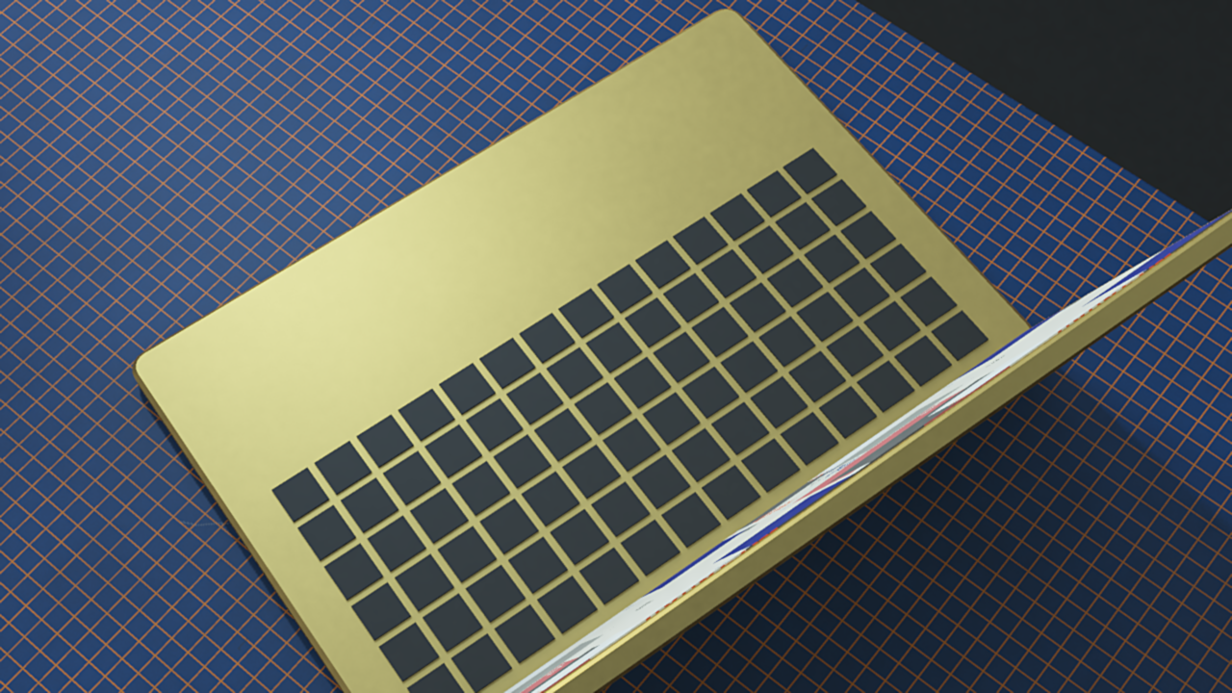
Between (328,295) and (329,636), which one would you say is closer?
(329,636)

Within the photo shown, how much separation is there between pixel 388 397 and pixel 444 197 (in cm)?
9.3

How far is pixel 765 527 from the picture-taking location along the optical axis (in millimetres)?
540

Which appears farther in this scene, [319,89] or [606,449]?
[319,89]

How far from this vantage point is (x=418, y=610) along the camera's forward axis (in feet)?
2.170

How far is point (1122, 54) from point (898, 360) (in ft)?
3.391

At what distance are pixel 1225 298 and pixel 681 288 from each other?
0.222 metres

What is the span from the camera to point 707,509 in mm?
679

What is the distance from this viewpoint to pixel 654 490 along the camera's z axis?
2.239 feet

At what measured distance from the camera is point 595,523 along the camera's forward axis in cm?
67.7

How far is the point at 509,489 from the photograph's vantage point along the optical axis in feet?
2.244

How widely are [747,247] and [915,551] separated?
140 millimetres

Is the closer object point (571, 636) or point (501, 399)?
point (571, 636)

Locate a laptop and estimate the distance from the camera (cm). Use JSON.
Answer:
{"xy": [602, 377], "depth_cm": 70.5}

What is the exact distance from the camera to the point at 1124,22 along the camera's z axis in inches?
65.21

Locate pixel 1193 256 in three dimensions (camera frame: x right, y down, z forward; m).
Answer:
(0.170, -0.026, 0.528)

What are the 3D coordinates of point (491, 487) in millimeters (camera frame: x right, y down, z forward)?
(-47, 54, 683)

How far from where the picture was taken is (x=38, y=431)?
0.709 m
